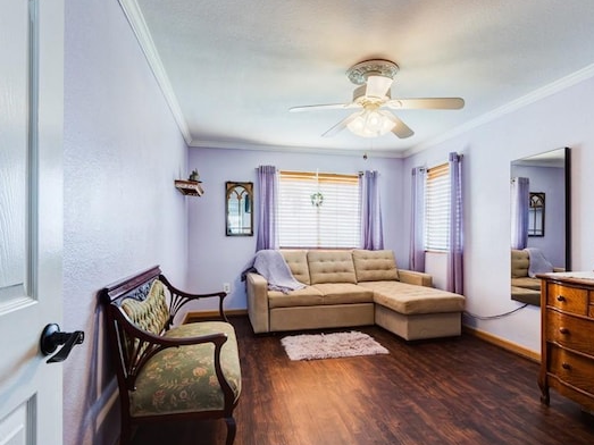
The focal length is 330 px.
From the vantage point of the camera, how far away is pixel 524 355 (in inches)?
118

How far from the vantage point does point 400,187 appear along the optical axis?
5336 millimetres

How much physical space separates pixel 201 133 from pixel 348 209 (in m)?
2.36

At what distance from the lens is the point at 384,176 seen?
5.28 metres

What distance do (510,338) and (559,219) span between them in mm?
1284

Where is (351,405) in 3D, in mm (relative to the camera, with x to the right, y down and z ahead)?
(380, 1260, 2244)

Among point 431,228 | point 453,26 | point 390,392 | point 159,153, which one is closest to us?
point 453,26

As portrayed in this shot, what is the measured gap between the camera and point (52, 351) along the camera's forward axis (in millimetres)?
794

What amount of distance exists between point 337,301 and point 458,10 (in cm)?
305

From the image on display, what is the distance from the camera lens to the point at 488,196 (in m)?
3.53

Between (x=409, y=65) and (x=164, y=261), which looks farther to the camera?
(x=164, y=261)

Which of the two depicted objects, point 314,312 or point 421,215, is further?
point 421,215

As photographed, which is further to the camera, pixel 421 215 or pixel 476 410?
pixel 421 215

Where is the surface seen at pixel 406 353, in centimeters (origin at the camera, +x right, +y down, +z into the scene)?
(108, 129, 318)

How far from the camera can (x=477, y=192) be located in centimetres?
372

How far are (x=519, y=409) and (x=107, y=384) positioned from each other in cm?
253

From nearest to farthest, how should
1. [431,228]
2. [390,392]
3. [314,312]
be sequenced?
1. [390,392]
2. [314,312]
3. [431,228]

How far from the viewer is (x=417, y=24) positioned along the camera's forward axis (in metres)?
2.01

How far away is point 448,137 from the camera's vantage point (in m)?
4.23

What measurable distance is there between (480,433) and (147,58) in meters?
3.25

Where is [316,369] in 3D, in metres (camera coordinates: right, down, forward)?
(0.18, 1.28, 2.86)

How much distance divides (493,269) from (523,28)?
234 cm

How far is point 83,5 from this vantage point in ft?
4.78
